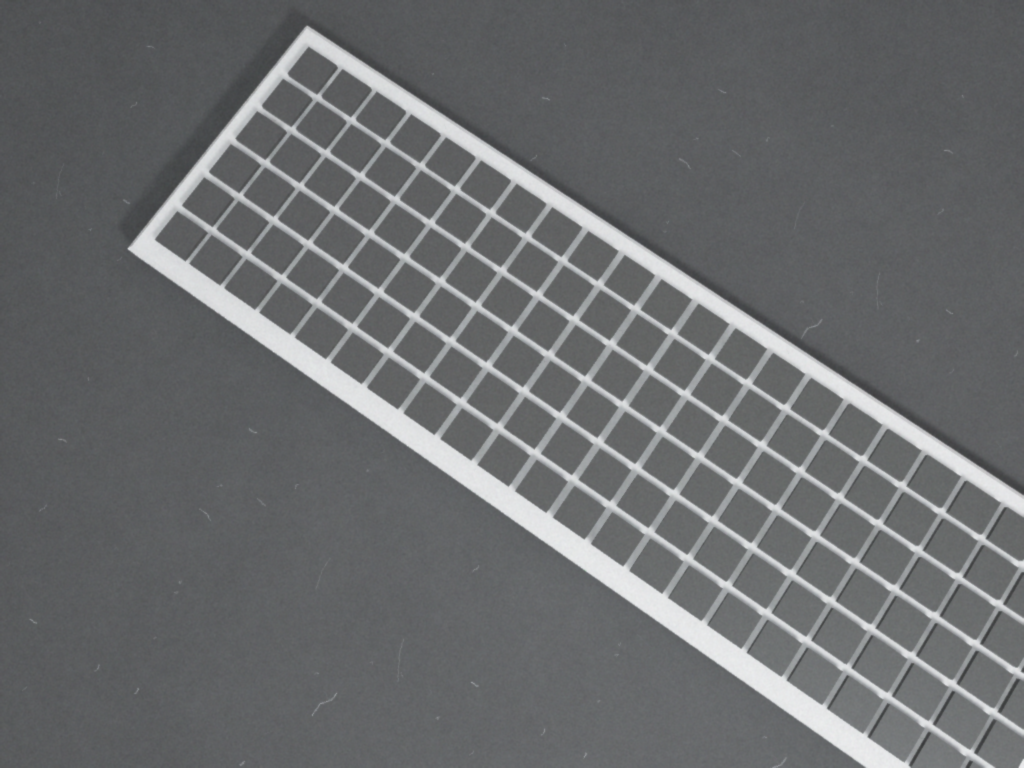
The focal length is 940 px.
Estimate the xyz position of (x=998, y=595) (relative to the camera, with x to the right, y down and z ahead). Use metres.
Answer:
(0.198, 0.086, 0.383)

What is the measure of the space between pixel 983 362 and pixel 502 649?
246mm

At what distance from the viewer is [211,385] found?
414mm

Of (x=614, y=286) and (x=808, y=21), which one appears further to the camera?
(x=808, y=21)

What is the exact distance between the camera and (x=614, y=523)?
38.7 cm

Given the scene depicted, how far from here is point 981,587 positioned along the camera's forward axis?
0.384 meters

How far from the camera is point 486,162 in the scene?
41.8cm

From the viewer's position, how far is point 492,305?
404 mm

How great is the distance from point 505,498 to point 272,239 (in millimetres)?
150

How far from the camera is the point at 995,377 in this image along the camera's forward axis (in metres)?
0.417

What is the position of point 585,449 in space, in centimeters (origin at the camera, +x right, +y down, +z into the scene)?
(3.1, 2.7, 39.3)

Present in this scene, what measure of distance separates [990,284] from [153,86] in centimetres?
39.4

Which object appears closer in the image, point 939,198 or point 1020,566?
point 1020,566

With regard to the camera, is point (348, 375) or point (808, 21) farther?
point (808, 21)

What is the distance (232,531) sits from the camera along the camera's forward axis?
15.86 inches

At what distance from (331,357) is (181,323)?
74 millimetres

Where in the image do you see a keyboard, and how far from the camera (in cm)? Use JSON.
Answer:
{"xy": [614, 411], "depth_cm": 39.6}

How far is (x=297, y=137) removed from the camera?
1.378ft
